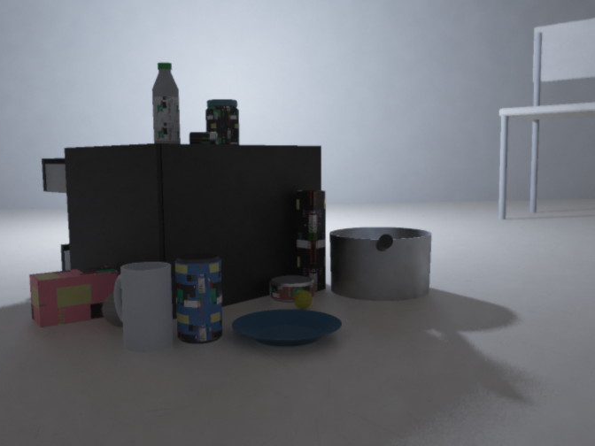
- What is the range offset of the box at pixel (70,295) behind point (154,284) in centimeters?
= 14.8
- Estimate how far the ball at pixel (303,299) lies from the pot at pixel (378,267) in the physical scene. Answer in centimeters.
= 16.0
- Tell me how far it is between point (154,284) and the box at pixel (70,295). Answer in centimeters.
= 23.1
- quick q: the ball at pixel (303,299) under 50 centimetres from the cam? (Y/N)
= N
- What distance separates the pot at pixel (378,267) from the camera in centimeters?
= 107.5
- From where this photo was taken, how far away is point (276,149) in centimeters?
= 112.4
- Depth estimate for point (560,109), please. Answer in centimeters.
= 228.6
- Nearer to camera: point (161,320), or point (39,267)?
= point (161,320)
